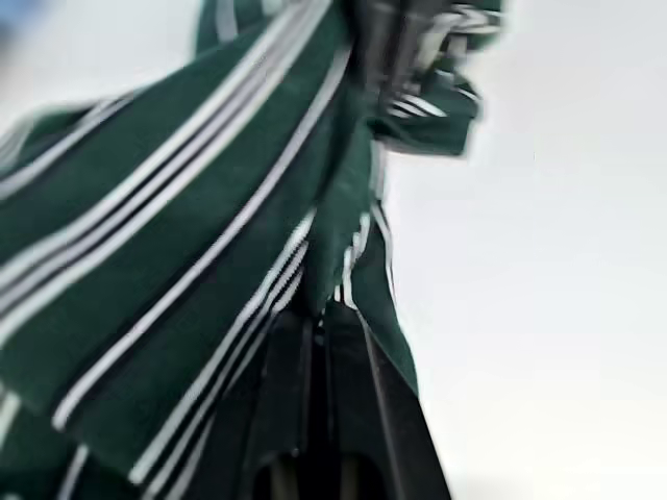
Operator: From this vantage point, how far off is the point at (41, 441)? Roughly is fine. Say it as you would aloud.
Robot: nine centimetres
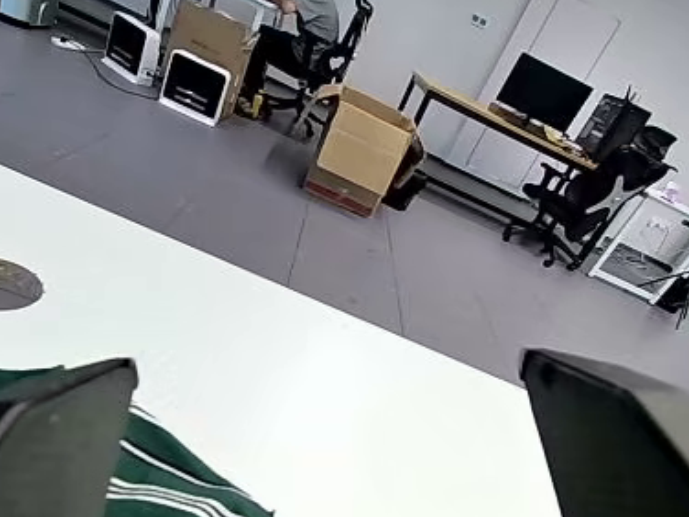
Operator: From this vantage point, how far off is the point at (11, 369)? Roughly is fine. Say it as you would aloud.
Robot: twenty-seven centimetres
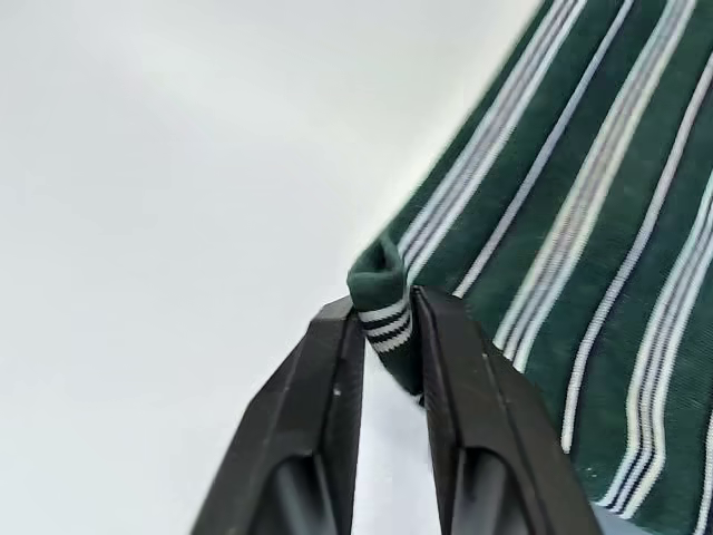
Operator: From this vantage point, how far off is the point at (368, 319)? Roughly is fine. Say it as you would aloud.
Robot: eight centimetres
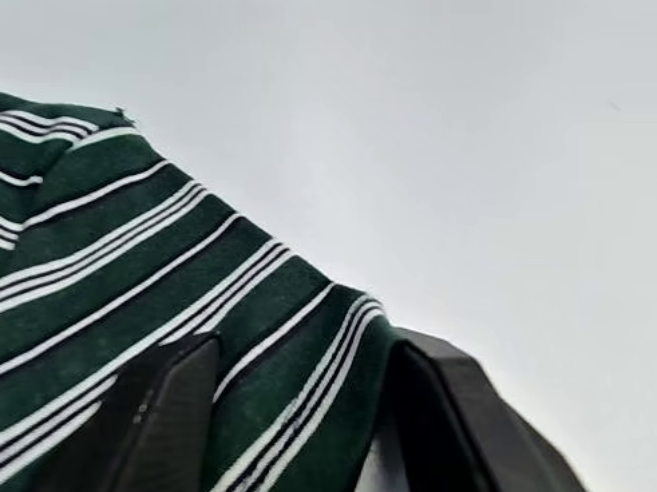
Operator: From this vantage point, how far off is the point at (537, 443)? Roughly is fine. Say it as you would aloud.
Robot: six centimetres
